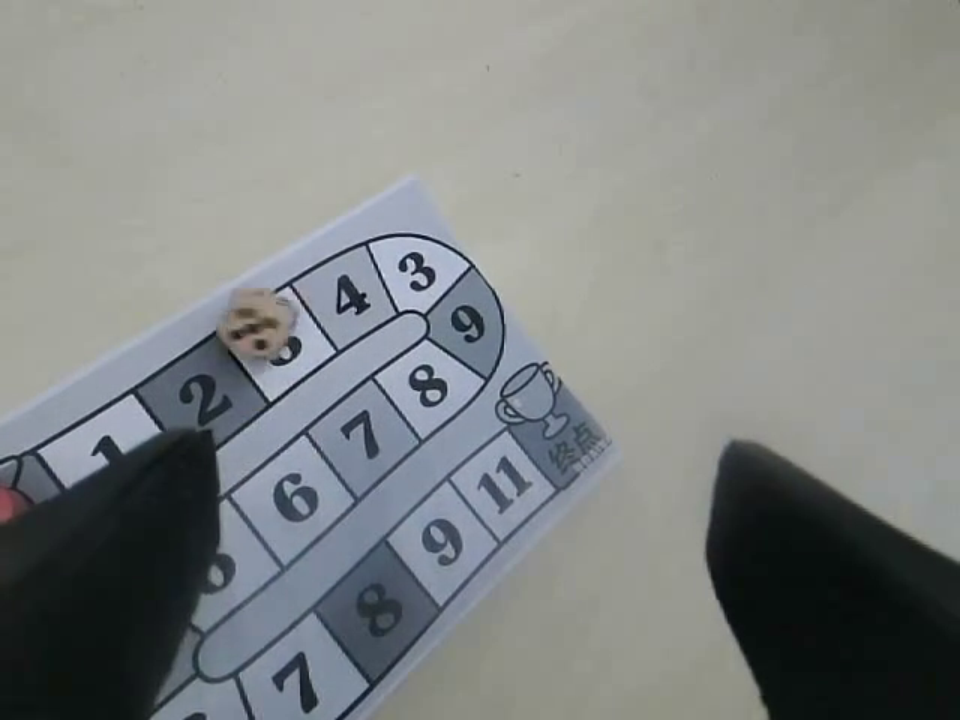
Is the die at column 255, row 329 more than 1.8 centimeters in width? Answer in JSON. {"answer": true}
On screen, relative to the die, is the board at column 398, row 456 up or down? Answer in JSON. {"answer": "down"}
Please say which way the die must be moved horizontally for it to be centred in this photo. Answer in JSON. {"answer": "right"}
